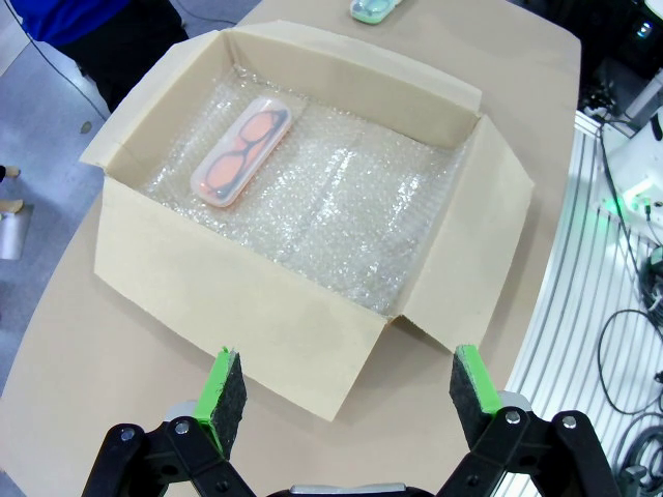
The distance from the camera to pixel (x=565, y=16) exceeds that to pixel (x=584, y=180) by 536 mm.
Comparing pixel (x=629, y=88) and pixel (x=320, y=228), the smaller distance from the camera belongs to pixel (x=320, y=228).
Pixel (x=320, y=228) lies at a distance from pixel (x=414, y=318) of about 172 mm.
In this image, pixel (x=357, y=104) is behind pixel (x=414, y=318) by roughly 156 mm.
